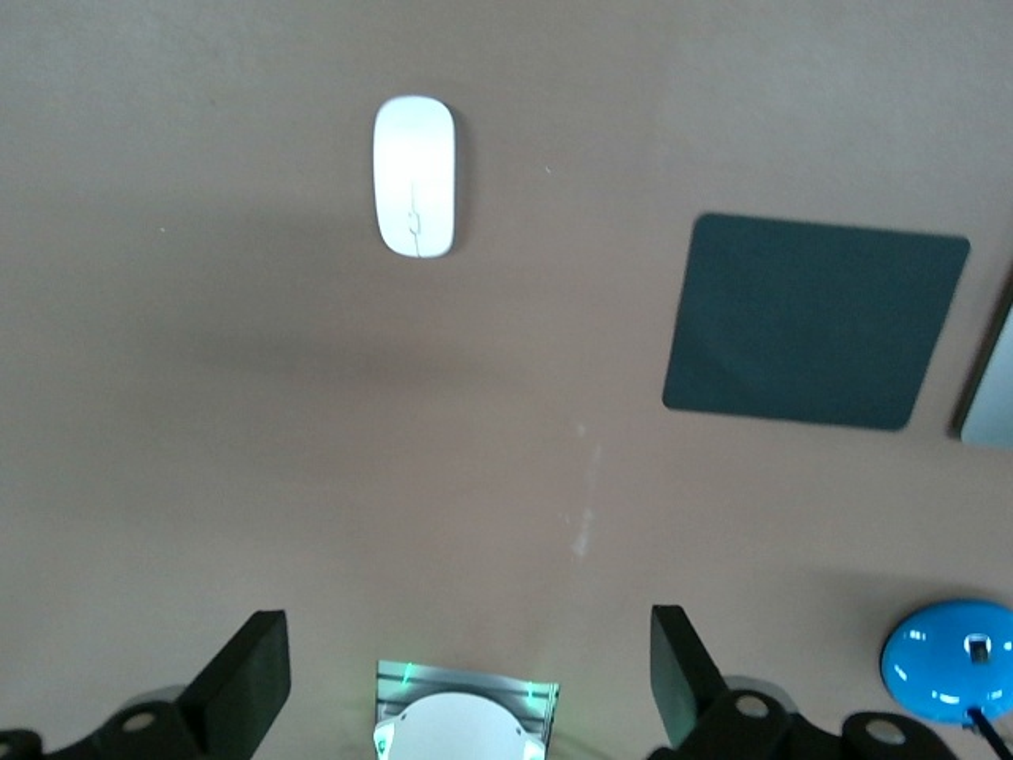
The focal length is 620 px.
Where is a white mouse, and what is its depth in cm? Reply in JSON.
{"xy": [413, 133], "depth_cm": 43.8}
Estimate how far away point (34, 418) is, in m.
0.562
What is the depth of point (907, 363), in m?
0.492
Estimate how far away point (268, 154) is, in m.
0.461
